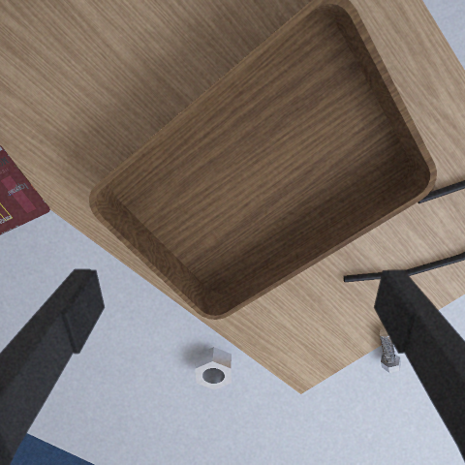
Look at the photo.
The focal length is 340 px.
Prompt: With 0.08 m more along my pointing direction, would I still be short of the nut at <213, 375>?
Response: Yes.

Prompt: From the gripper's perspective, how far above or below its aim is the tray at <270, 166>?
Response: Up: 0.009 m.

Prompt: Along the approach axis only, how far from the fingertips to the bolt at <388, 354>?
Response: 0.118 m.

